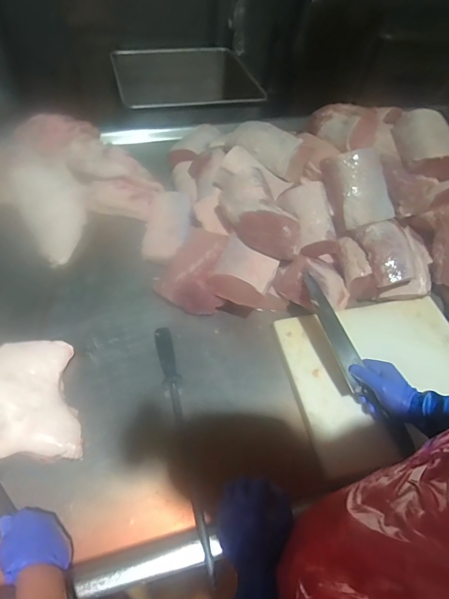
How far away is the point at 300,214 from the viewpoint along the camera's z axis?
737mm

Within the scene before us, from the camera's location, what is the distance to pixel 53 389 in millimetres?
644

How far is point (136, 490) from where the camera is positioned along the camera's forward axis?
0.593 meters

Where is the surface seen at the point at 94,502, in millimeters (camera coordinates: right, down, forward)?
(-197, 307, 577)

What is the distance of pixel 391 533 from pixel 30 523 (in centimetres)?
47.0

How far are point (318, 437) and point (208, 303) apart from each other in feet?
1.064

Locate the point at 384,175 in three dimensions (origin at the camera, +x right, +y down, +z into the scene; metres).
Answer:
(0.327, -0.253, 0.779)

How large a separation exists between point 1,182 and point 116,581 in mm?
812

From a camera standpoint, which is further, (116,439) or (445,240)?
(445,240)

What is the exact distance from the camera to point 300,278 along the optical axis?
0.731 metres

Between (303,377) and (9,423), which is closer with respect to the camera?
(9,423)

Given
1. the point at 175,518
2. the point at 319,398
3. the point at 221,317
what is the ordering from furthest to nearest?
the point at 221,317 → the point at 319,398 → the point at 175,518

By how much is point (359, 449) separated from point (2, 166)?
0.936 m

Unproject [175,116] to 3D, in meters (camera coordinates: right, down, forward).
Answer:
(-0.216, -0.807, 1.685)

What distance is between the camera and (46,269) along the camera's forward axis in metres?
0.826

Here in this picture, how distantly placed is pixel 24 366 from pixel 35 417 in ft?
0.289

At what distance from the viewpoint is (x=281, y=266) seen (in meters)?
0.753

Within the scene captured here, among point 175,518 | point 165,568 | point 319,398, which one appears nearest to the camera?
point 165,568

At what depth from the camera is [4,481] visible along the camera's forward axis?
22.58 inches

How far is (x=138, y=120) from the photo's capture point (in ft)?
5.663

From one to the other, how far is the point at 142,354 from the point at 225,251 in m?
0.255

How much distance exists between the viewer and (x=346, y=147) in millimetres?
807

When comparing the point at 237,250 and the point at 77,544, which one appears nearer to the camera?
the point at 77,544
